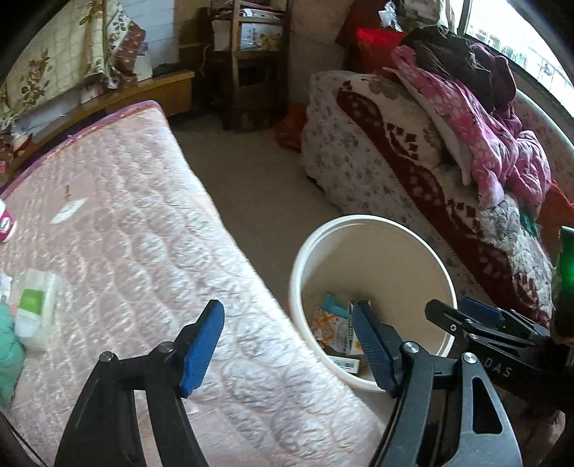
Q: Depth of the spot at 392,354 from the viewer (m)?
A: 0.069 m
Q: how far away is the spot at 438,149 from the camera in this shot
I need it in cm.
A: 43.4 cm
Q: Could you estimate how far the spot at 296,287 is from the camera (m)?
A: 0.257 m
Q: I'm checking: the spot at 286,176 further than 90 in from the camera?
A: nope
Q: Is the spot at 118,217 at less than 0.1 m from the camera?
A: nope
